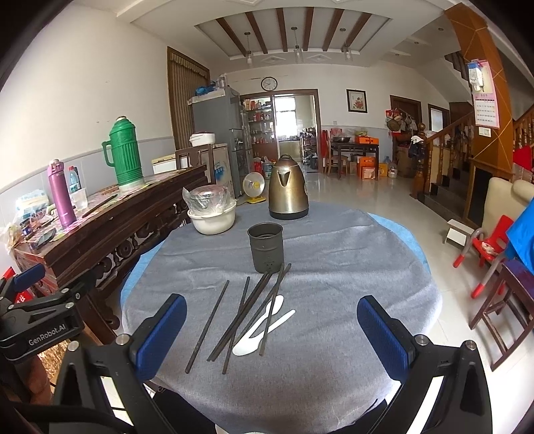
How many mm is the metal kettle from the camera along each axis? The axes are x right, y forward, z up; give signed x, y, z.
(65, 732, 140)
From the gripper camera's point of view, where exactly is the green flask? Please answer with x, y, z in mm using the axes x right, y forward, z up.
(-611, 623, 392)
